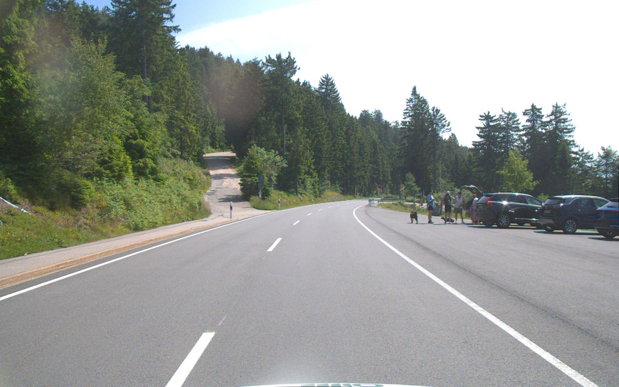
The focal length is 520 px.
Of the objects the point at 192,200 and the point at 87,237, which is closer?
the point at 87,237

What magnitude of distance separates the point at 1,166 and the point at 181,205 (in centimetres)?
1529

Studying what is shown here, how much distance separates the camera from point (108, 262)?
11.6m

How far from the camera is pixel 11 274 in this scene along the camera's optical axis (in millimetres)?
9146

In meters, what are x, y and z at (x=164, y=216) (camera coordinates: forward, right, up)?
(27.34, -7.87, -1.29)

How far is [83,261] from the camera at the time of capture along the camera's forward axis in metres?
11.3

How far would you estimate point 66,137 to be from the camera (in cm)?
2006

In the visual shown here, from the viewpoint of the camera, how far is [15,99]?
18558mm

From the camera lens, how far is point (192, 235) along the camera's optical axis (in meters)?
19.5

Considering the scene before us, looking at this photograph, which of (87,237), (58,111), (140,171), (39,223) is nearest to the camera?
(39,223)

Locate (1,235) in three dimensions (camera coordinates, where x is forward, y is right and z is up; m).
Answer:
(13.39, -8.05, -1.11)

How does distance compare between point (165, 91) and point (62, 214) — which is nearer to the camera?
point (62, 214)

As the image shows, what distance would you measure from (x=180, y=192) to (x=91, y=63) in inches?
592

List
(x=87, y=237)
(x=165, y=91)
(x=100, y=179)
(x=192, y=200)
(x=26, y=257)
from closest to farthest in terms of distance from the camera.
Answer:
(x=26, y=257) → (x=87, y=237) → (x=100, y=179) → (x=192, y=200) → (x=165, y=91)

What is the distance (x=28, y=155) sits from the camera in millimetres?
19303

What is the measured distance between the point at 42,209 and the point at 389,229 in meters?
13.3

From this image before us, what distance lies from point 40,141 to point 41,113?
3.77 meters

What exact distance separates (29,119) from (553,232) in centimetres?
2114

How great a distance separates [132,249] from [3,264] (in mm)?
3492

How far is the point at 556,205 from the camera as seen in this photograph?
22.4 metres

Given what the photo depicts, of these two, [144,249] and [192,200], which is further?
[192,200]

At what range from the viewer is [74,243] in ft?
52.9

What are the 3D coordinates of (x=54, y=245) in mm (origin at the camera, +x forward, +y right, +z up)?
(14859, -7429, -1489)
